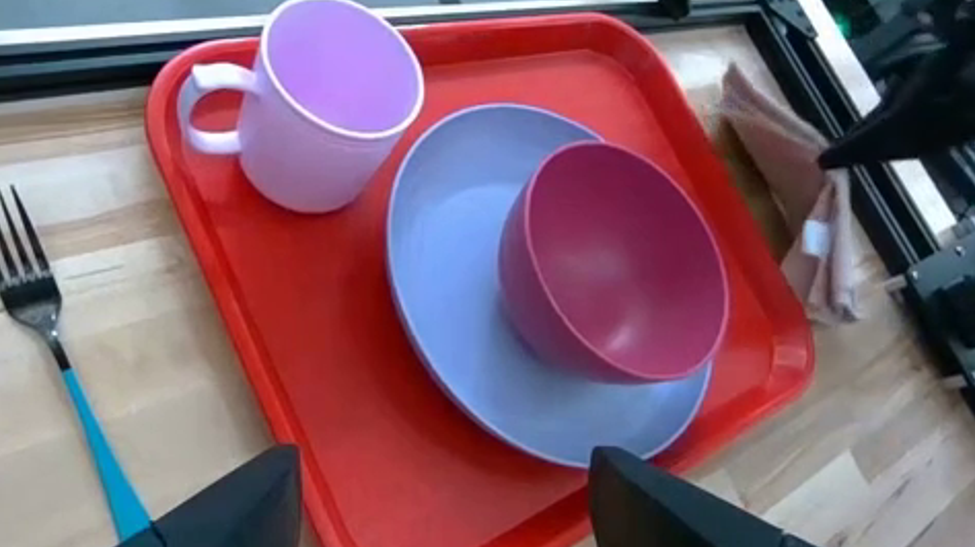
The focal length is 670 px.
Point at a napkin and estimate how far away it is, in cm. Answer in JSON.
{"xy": [782, 140], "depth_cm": 57.7}
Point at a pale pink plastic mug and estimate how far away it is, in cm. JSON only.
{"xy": [330, 85], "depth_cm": 38.3}
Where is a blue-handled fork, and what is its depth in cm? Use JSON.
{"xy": [17, 268], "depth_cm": 32.7}
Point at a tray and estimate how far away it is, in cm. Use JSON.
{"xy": [443, 513], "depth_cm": 38.3}
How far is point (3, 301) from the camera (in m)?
0.321
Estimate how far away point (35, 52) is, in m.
0.361
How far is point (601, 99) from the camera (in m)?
0.557
